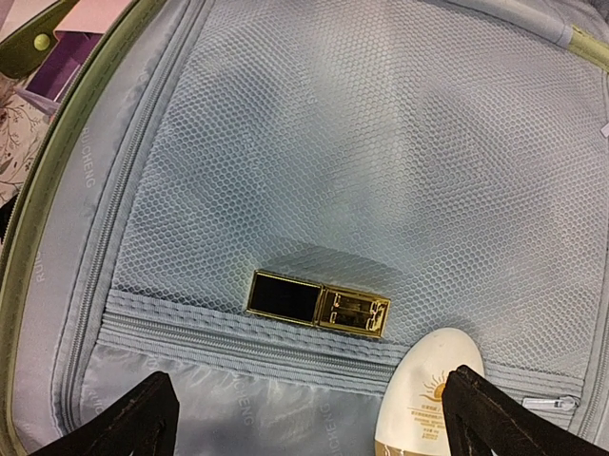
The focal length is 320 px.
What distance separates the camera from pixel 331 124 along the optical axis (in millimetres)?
188

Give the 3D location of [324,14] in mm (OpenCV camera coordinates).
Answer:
(12, -145, 189)

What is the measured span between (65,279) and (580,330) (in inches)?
12.54

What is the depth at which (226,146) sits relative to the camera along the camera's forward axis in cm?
18.6

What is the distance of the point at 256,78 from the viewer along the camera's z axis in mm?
188

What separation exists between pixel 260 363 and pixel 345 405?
58 millimetres

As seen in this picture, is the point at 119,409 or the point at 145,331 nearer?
the point at 119,409

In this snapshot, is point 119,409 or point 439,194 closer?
point 119,409

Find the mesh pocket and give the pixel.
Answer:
(381,171)

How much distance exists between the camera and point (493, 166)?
0.580 ft

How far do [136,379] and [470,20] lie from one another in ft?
1.056

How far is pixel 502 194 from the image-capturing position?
175 millimetres

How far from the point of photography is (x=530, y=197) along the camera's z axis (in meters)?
0.171

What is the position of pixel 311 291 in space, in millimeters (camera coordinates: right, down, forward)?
(3, 34, 166)

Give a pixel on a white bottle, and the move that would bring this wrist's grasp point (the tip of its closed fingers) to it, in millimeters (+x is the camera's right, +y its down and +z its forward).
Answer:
[423, 389], offset (64, 38, 62)

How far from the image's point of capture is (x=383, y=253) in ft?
0.609

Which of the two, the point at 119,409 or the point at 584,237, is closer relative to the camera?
the point at 119,409

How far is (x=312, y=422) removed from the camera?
0.552 feet

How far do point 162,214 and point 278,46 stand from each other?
12.9 centimetres
